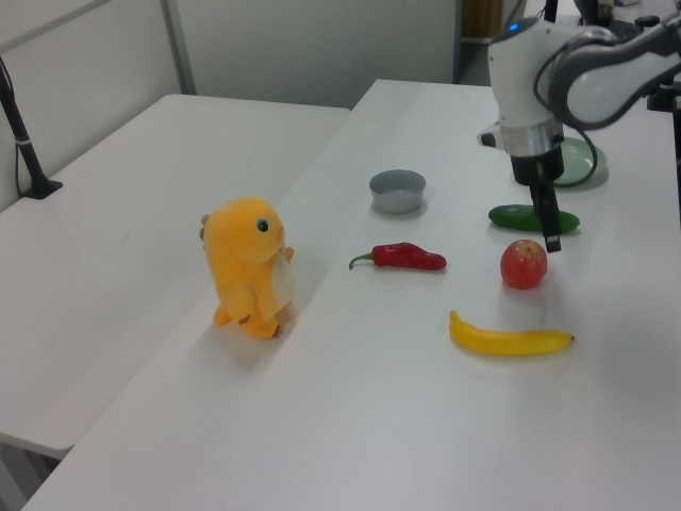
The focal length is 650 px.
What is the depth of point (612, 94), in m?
0.79
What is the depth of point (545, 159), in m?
0.96
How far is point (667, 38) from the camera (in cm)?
76.4
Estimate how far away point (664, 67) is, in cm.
77.9
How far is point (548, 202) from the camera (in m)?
0.96
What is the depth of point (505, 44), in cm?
88.0
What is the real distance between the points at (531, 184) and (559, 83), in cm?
20.0
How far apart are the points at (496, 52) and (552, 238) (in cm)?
30.2
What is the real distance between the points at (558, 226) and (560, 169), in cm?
8.5
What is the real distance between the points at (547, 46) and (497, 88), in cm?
8.5
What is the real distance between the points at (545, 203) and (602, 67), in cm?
23.3
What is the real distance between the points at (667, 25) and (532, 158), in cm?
26.5
